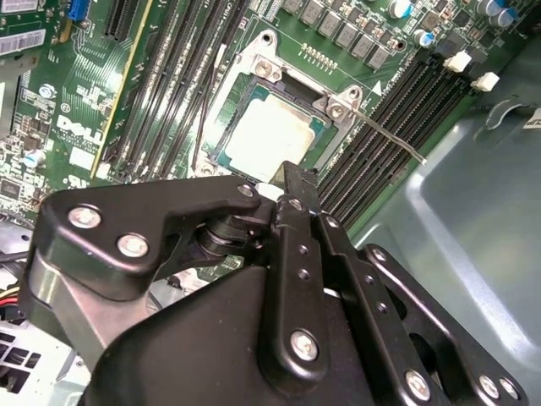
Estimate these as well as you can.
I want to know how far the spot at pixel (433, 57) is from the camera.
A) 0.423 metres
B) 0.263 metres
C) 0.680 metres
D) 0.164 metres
D
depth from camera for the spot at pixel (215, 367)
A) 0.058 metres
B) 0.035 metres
A
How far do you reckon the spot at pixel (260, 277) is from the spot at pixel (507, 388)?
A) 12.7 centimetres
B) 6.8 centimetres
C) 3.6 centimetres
B
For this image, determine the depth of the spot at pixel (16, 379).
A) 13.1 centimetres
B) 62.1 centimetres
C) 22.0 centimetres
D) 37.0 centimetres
C
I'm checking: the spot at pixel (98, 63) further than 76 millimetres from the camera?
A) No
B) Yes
B
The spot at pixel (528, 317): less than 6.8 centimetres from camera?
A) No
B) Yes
A
